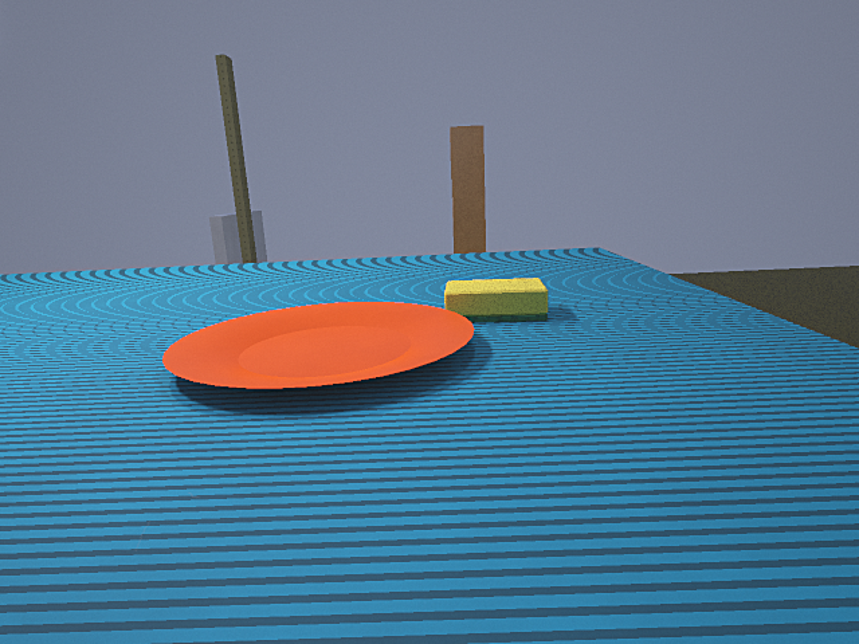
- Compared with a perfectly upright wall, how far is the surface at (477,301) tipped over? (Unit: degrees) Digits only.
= 1
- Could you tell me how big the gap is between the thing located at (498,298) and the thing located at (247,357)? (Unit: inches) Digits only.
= 0.2
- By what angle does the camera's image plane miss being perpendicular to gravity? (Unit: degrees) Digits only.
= 76
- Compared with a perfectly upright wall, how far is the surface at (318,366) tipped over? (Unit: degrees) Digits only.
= 90
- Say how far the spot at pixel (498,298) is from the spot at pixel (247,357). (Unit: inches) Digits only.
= 8.6
